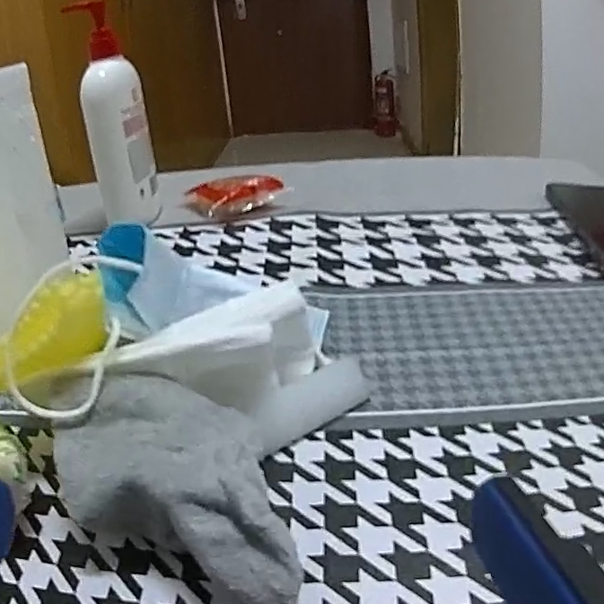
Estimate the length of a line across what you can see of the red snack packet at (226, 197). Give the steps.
Actual size: about 8.7 cm
Edge pixels: (188, 204), (285, 188)
Size in the image = sqrt((285 - 188)^2 + (204 - 188)^2) = 98 px
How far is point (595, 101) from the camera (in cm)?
108.2
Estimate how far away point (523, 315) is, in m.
0.28
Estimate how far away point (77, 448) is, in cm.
18.3
